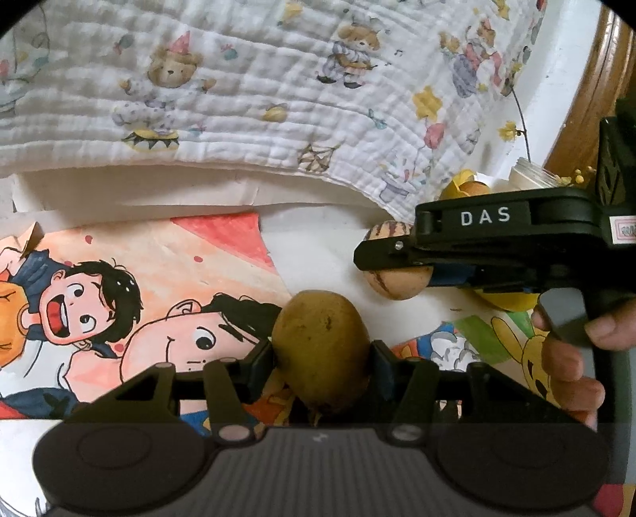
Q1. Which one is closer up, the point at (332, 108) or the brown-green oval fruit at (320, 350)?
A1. the brown-green oval fruit at (320, 350)

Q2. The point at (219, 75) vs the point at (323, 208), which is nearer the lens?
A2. the point at (219, 75)

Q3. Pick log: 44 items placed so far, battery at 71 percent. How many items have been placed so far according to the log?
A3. The log says 44 items have been placed so far.

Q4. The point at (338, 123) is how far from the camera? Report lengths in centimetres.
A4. approx. 20.2 cm

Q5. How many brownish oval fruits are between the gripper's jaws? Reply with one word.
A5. One

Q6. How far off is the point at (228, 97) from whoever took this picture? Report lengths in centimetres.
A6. approx. 15.4 cm

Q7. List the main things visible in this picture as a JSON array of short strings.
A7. ["black gripper", "brownish oval fruit", "striped tan round object", "white quilted cloth with bear prints", "sheet with cartoon drawings", "human fingers", "black device marked DAS"]

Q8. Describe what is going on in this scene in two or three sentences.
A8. A black gripper has its jaws around a brownish oval fruit above a surface covered with colorful cartoon pictures. A white quilted cloth printed with bears lies across the top. On the right, a person's fingers are next to a black device.

